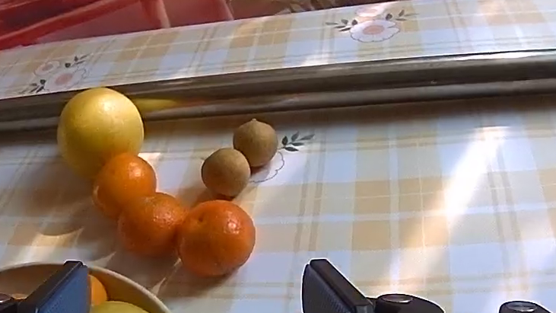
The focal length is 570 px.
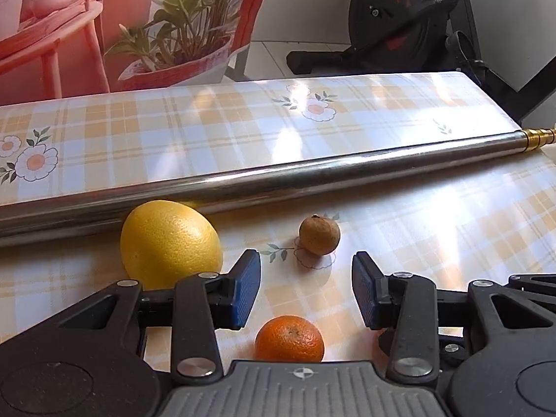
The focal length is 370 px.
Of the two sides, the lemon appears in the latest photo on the left.
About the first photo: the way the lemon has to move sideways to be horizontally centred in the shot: right.
